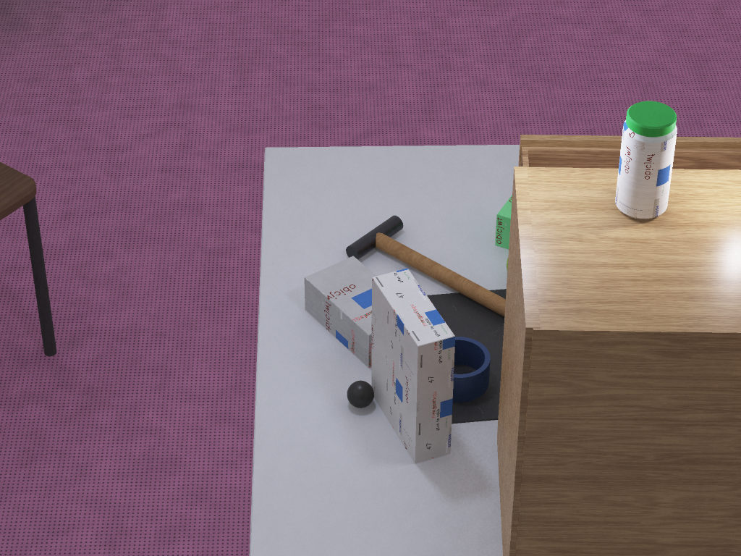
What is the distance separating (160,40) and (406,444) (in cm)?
276.2

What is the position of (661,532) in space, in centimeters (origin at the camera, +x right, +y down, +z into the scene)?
(36.0, 31.5, 226.2)

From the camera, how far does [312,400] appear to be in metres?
2.666

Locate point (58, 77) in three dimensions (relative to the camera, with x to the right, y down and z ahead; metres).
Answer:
(-0.849, -0.544, 4.958)

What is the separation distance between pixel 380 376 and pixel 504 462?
0.870 feet

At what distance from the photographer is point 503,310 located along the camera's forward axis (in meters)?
2.795

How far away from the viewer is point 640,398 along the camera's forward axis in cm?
212.3

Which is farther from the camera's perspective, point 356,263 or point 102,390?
point 102,390

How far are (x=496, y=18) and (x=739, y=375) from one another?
10.583 ft

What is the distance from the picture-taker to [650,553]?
2.286 m

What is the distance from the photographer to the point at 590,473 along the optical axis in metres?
2.200

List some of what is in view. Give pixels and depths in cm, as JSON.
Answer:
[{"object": "hammer", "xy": [422, 263], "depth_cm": 287.8}, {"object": "ball", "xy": [360, 394], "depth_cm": 262.8}]

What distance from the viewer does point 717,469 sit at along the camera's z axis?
2192mm

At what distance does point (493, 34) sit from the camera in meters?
5.140

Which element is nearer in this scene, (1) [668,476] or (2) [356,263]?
(1) [668,476]

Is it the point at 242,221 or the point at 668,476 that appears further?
the point at 242,221

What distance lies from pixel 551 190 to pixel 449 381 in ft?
1.164

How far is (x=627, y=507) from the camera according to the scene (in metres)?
2.235
